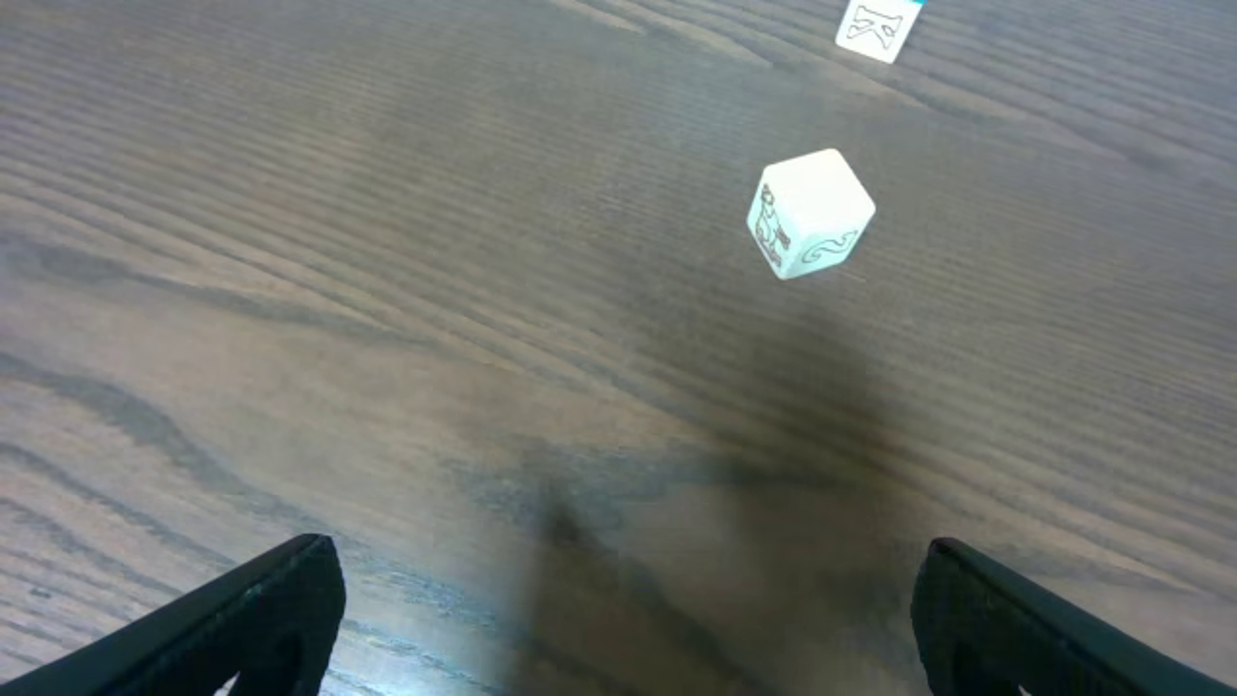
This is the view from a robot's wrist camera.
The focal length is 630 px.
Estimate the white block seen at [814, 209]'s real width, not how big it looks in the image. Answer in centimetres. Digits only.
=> 4.0
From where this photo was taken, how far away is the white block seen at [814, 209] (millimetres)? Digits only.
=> 208
